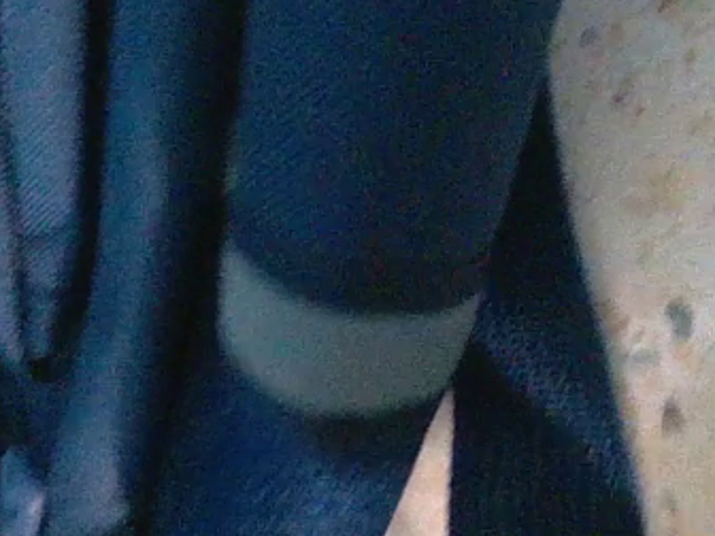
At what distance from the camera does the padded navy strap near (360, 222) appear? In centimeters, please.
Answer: It's 7.9 centimeters away.
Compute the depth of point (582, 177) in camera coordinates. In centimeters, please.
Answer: 10.4 centimeters or so.
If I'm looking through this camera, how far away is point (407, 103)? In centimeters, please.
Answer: Estimated at 7.6 centimeters.
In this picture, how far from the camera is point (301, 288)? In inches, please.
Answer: Roughly 3.2 inches from the viewpoint.
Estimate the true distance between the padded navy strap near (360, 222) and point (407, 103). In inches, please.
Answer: They're about 0.5 inches apart.
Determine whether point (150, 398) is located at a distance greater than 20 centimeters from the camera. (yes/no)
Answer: No.
